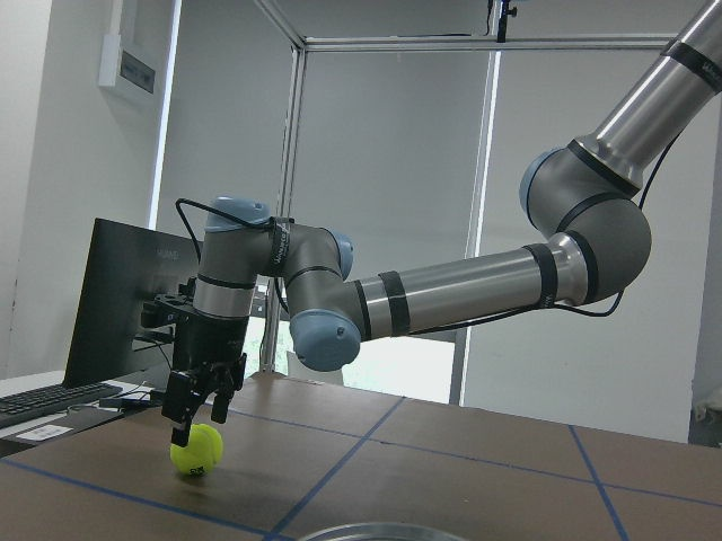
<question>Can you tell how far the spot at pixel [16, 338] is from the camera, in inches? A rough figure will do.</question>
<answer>Approximately 84in</answer>
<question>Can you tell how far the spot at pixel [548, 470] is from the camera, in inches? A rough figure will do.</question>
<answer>Approximately 35in</answer>
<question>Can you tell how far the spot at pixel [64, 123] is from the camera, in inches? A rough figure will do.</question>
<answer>Approximately 89in</answer>
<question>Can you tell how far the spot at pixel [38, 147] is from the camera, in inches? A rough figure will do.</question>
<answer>Approximately 84in</answer>
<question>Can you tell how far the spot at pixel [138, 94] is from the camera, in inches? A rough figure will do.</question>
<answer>Approximately 103in</answer>
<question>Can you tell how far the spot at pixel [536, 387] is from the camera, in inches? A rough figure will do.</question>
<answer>Approximately 91in</answer>
